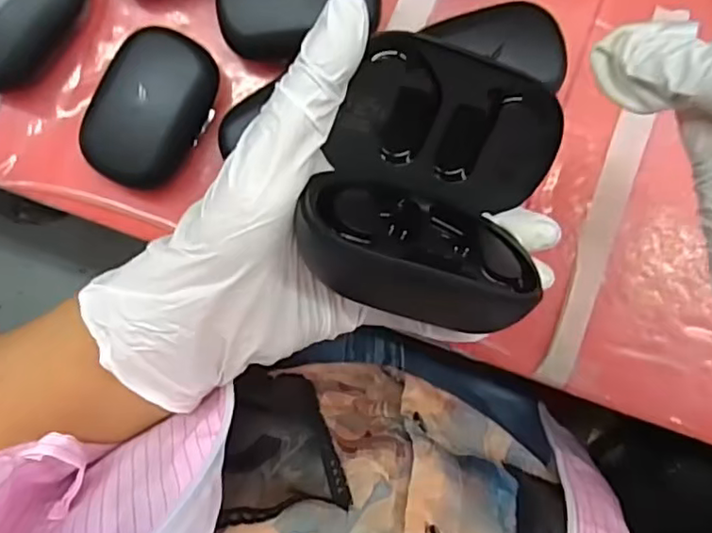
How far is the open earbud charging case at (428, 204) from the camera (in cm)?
21.4
